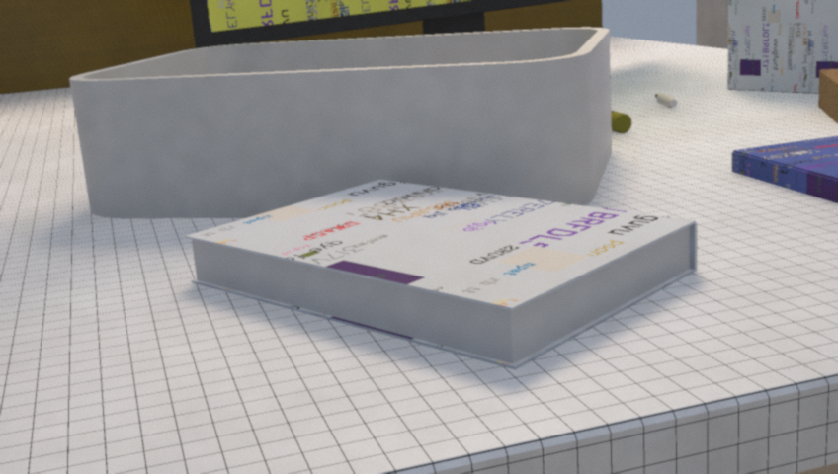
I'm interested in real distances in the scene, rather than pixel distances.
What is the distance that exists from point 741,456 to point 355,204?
8.66 inches

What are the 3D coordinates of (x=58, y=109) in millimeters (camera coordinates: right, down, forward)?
(-367, -130, 1049)

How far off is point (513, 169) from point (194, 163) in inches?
6.63

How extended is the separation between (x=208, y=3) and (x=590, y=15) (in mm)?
829

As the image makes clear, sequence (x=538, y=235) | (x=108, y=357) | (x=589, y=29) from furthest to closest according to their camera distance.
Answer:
(x=589, y=29)
(x=538, y=235)
(x=108, y=357)

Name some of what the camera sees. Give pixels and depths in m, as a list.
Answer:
- book (450,265): 0.364 m

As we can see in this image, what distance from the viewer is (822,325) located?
34.0cm

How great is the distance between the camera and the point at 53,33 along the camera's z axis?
122.9cm

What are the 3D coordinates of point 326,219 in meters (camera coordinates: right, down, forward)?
(-0.039, -0.007, 0.440)

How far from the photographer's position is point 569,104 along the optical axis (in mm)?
494

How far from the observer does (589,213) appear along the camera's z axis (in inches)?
16.48

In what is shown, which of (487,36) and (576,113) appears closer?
(576,113)

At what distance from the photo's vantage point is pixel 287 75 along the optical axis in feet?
1.68

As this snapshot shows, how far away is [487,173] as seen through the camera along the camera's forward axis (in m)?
0.50

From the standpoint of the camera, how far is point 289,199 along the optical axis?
53.0cm

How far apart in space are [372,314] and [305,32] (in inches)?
18.21

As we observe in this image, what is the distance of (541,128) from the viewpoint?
0.49 meters

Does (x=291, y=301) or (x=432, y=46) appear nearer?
(x=291, y=301)
